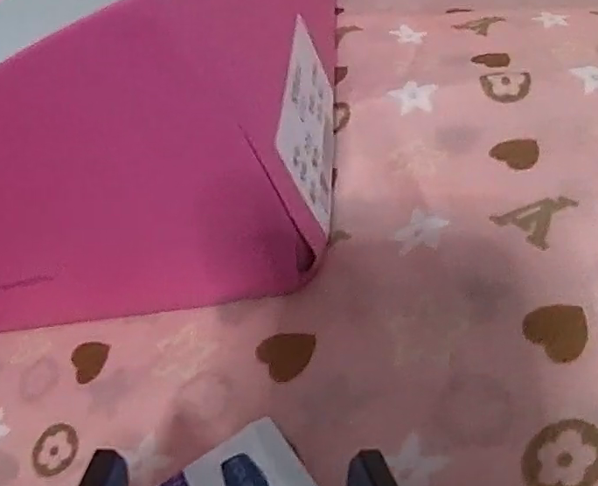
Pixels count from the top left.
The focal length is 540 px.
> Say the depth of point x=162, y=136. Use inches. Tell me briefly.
5 inches or so.
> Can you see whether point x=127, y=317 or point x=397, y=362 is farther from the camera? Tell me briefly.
Point x=127, y=317, it's more distant.
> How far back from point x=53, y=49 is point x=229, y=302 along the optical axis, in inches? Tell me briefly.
Point x=229, y=302 sits 3 inches further back.
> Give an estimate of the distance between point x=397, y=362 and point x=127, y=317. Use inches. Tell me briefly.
Looks like 4 inches.
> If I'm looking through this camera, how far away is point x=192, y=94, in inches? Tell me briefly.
Roughly 5 inches from the viewpoint.
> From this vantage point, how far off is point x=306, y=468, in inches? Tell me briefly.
Its depth is about 5 inches.
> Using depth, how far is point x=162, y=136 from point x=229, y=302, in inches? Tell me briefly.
Somewhere around 3 inches.
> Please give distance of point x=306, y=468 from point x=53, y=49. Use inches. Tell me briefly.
Somewhere around 5 inches.
